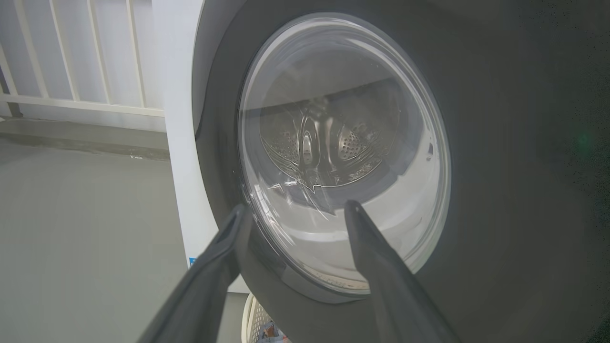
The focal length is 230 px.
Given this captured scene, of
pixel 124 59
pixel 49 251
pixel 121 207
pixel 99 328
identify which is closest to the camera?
pixel 99 328

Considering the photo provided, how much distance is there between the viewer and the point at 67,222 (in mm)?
740

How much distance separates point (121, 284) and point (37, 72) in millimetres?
1222

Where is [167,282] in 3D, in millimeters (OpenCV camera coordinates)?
(-348, 302, 605)

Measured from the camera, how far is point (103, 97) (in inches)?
45.41

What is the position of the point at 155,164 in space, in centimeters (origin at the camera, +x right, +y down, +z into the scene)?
(-72.1, -0.6, 116.3)

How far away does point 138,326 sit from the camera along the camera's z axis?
501mm

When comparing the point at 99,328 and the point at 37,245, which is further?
the point at 37,245

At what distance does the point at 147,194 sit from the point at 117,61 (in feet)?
2.19

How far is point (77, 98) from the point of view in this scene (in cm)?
114.6

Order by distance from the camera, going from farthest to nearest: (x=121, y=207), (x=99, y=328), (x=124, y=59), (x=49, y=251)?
1. (x=124, y=59)
2. (x=121, y=207)
3. (x=49, y=251)
4. (x=99, y=328)

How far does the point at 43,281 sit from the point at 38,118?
1.20m

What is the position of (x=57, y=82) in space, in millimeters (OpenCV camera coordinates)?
(-1194, -409, 1107)

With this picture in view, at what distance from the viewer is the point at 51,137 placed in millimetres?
1119

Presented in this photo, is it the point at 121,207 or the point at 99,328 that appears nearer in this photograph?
the point at 99,328

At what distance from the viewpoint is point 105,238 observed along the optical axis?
0.71 metres

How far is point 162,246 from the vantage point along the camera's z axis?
2.335 feet

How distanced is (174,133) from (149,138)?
1.02 metres

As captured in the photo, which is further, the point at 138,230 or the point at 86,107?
the point at 86,107

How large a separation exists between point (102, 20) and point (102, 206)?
821mm

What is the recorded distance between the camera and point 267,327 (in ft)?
1.64

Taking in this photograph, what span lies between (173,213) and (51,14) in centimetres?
107.1

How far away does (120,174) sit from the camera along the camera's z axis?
1.03 metres
